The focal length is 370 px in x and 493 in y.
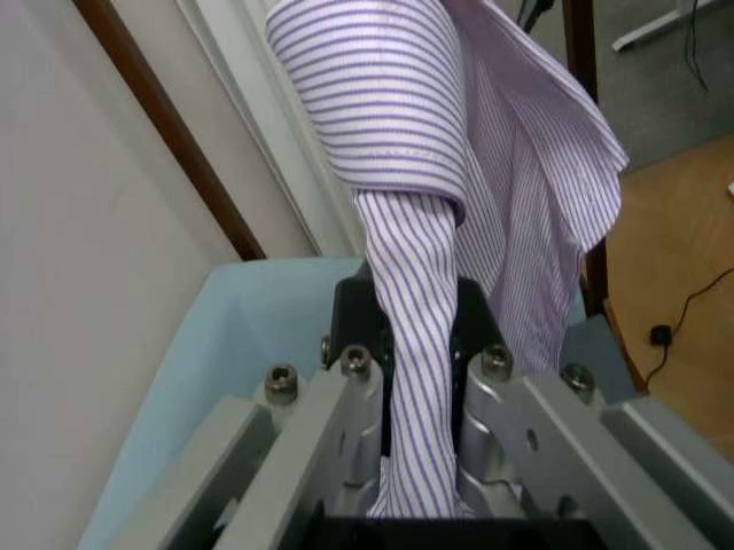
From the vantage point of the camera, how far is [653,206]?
1.270 meters

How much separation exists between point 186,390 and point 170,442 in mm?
71

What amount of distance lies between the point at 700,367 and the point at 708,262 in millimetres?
282

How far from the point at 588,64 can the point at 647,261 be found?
0.744m

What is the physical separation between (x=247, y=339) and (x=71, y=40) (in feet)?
1.647

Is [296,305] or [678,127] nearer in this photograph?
[296,305]

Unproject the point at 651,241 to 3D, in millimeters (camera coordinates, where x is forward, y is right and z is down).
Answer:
(1203, 937, -94)

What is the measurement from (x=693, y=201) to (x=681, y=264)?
21.8 centimetres

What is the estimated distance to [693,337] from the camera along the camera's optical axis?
100.3 centimetres

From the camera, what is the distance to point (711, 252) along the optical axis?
3.614 ft

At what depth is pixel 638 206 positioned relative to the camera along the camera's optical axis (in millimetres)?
1296

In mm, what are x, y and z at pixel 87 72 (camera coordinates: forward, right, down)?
(666, -497, -279)

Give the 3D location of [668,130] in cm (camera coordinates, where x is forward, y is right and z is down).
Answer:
(138.8, 114.2, -42.1)

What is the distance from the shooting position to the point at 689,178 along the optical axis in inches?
49.78

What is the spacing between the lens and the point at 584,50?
668 millimetres

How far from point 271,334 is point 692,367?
1.070 metres

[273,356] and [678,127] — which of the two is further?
[678,127]

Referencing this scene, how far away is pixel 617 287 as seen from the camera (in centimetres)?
117.2

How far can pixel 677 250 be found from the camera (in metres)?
1.151

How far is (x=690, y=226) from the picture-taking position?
3.847ft
